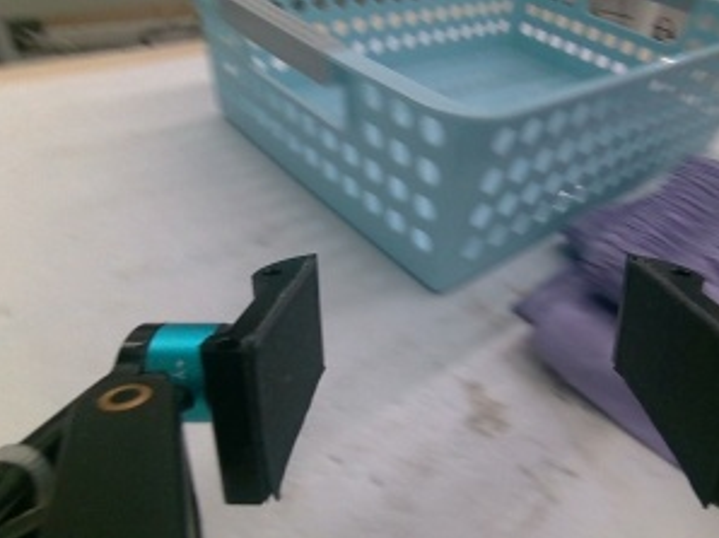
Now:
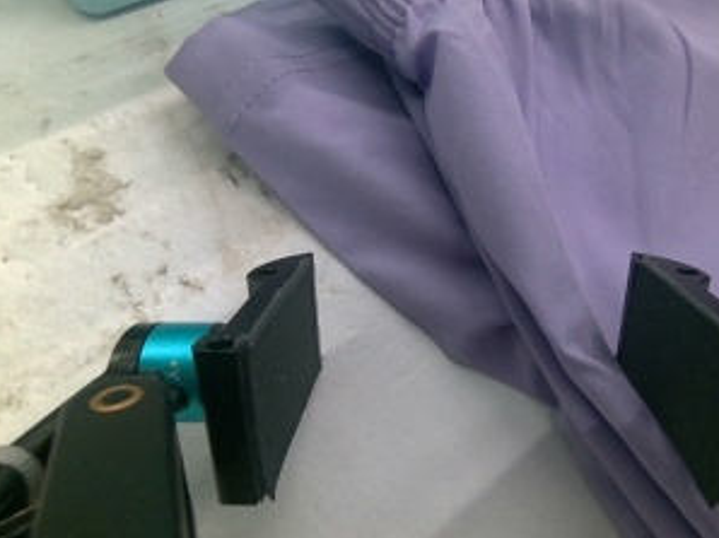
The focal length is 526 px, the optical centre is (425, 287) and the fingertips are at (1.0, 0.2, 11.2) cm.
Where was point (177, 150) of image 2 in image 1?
[523, 381]
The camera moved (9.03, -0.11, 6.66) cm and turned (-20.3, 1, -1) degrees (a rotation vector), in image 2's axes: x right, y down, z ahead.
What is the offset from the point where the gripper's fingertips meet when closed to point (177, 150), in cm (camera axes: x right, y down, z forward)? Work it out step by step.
In image 1: (523, 381)
Lens distortion: small
Corrected for the turn = (523, 381) rotated by (20.3, -1, 1) degrees = (513, 194)
Disparity in x = 513 - 177 = 336 px
Pixels from centre = 513 - 425 = 88 px
Depth = (focal length * move right - pixels from centre * move ahead) / disparity = (526 * 9.03 - 88 * 6.66) / 336 = (4749.78 - 586.08) / 336 = 4163.7 / 336 = 12.4 cm
Right of the camera = (x - centre x) * depth / focal length = (177 - 425) * 12.4 / 526 = -5.8 cm
Down from the camera = (y - centre y) * depth / focal length = (150 - 287) * 12.4 / 526 = -3.2 cm
From the fingertips = (right, down, depth) - fingertips = (-5.8, -3.2, 12.4) - (1.0, 0.2, 11.2) = (-6.8, -3.4, 1.2) cm
Would the fingertips close on that exact spot? no
